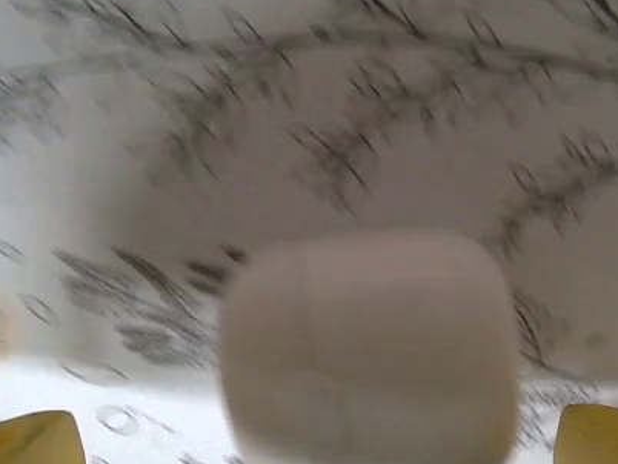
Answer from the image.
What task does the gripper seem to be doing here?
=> Handling or approaching an object
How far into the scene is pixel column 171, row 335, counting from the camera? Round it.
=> 11 centimetres
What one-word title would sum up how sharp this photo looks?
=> Blurry
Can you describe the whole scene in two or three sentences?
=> A pale, rounded, boxy object appears blurred in the lower middle of the view. Behind it is a white and grey surface printed with dark branches and leaves. Yellow gripper tips show in the two bottom corners.
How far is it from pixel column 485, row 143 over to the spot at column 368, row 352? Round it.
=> 4 centimetres
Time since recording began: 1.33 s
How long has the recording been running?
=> 1.33 s
